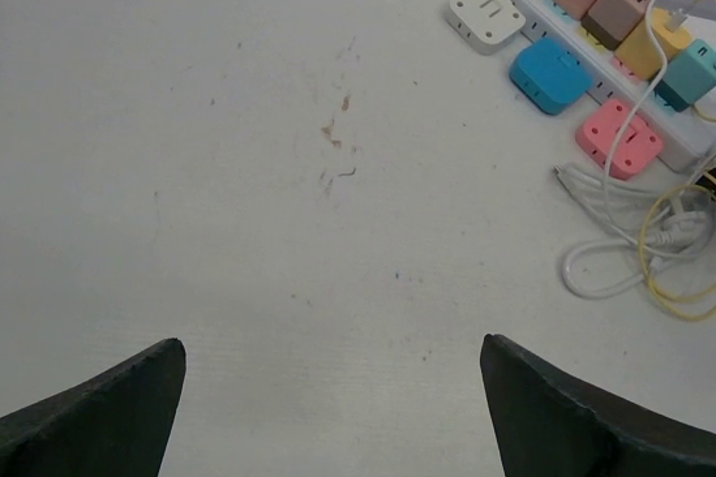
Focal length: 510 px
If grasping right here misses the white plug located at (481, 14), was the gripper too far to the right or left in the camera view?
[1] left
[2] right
1
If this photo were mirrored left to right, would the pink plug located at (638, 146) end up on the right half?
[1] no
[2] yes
1
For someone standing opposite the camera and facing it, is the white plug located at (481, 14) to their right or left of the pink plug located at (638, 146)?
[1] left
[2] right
2
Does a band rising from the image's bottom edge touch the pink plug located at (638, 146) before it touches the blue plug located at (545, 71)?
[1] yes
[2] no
1
